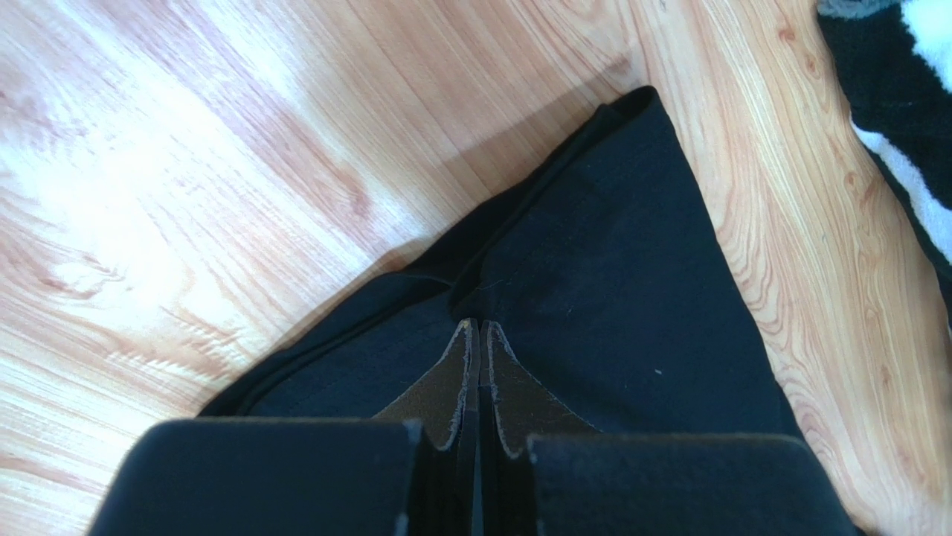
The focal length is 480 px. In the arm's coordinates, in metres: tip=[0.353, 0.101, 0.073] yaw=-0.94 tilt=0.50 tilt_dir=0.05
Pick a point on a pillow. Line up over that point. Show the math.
Pillow: at (905, 168)
Where the gripper would land: (438, 254)
Error right in the picture ≈ 0.210 m
Error up in the picture ≈ 0.032 m
Picture right, in the arm's axes = (cos(yaw), sin(yaw)) = (cos(-0.94), sin(-0.94)) = (0.590, -0.808)
Picture up, in the arm's axes = (-sin(yaw), cos(yaw)) = (0.808, 0.590)
Move = error right × picture right + error up × picture up = 0.210 × (0.590, -0.808) + 0.032 × (0.808, 0.590) = (0.150, -0.151) m
Goal = tip + move = (0.353, 0.101) + (0.150, -0.151) = (0.503, -0.050) m
Length of the move = √(0.150² + (-0.151)²) = 0.213 m
Lined up to begin with (within 0.02 m)? 0.213 ≥ 0.02, so no
